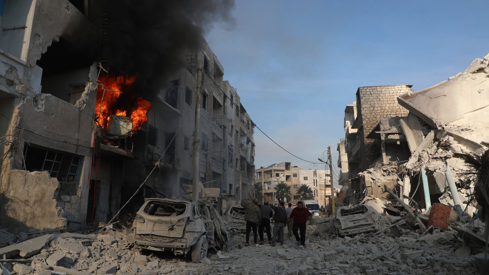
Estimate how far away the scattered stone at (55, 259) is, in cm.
561.3
